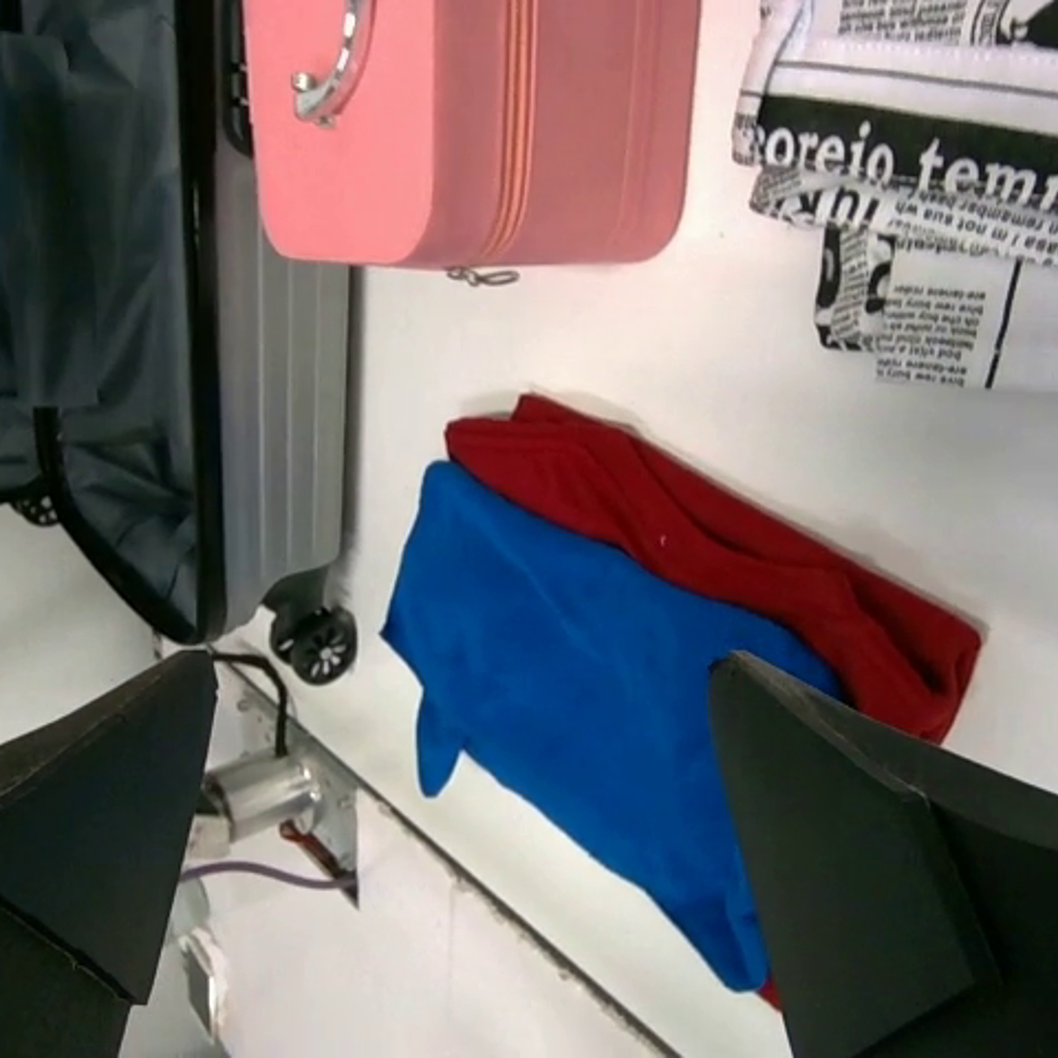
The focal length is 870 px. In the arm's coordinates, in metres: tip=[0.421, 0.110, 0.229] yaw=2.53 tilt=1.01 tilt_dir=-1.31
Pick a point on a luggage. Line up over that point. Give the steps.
Luggage: pixel (468, 133)
Where the gripper would land: (998, 479)
Gap right in the picture ≈ -0.134 m
Gap up in the picture ≈ 0.113 m
Picture right, in the arm's axes = (cos(yaw), sin(yaw)) = (cos(2.53), sin(2.53)) = (-0.819, 0.574)
Picture up, in the arm's axes = (-sin(yaw), cos(yaw)) = (-0.574, -0.819)
Move = gap right * picture right + gap up * picture up = -0.134 * (-0.819, 0.574) + 0.113 * (-0.574, -0.819) = (0.045, -0.169) m
Goal = tip + move = (0.421, 0.110) + (0.045, -0.169) = (0.466, -0.059) m
Length of the move = sqrt(0.045^2 + (-0.169)^2) = 0.175 m
Lined up to begin with (within 0.02 m)? 0.175 >= 0.02, so no
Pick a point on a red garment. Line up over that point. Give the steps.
Red garment: pixel (898, 651)
Where the gripper would land: (998, 479)
Gap right in the picture ≈ -0.014 m
Gap up in the picture ≈ -0.061 m
Picture right, in the arm's axes = (cos(yaw), sin(yaw)) = (cos(2.53), sin(2.53)) = (-0.819, 0.574)
Picture up, in the arm's axes = (-sin(yaw), cos(yaw)) = (-0.574, -0.819)
Move = gap right * picture right + gap up * picture up = -0.014 * (-0.819, 0.574) + (-0.061) * (-0.574, -0.819) = (0.046, 0.042) m
Goal = tip + move = (0.421, 0.110) + (0.046, 0.042) = (0.467, 0.152) m
Length of the move = sqrt(0.046^2 + 0.042^2) = 0.062 m
Lined up to begin with (within 0.02 m)? 0.062 >= 0.02, so no
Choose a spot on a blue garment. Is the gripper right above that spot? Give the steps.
Blue garment: pixel (560, 662)
Where the gripper would land: (998, 479)
Gap right in the picture ≈ -0.180 m
Gap up in the picture ≈ -0.121 m
Picture right, in the arm's axes = (cos(yaw), sin(yaw)) = (cos(2.53), sin(2.53)) = (-0.819, 0.574)
Picture up, in the arm's axes = (-sin(yaw), cos(yaw)) = (-0.574, -0.819)
Move = gap right * picture right + gap up * picture up = -0.180 * (-0.819, 0.574) + (-0.121) * (-0.574, -0.819) = (0.217, -0.004) m
Goal = tip + move = (0.421, 0.110) + (0.217, -0.004) = (0.638, 0.106) m
Length of the move = sqrt(0.217^2 + (-0.004)^2) = 0.217 m
Lined up (within 0.02 m)? 0.217 >= 0.02, so no
